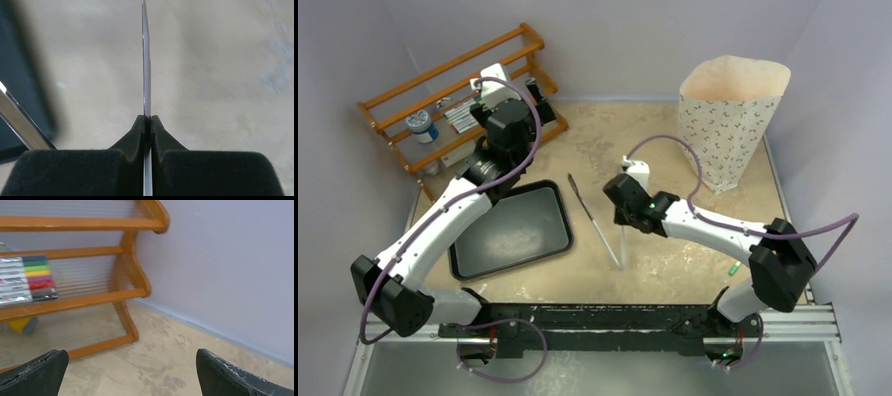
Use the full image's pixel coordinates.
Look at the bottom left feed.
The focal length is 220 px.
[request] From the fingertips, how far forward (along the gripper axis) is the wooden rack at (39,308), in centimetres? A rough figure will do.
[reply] 17cm.
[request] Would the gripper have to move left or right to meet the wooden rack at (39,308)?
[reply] Left.
